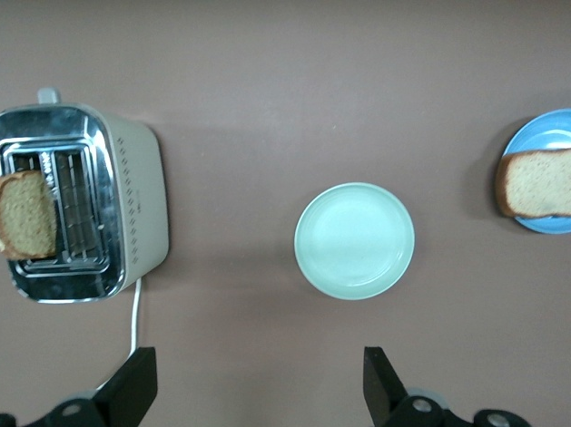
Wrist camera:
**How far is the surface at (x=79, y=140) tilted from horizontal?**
5 degrees

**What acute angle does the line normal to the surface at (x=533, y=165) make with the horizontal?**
81 degrees

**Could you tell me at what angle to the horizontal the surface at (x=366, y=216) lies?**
2 degrees

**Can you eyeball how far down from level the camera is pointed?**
83 degrees

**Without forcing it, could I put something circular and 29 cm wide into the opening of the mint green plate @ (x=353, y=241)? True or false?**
false

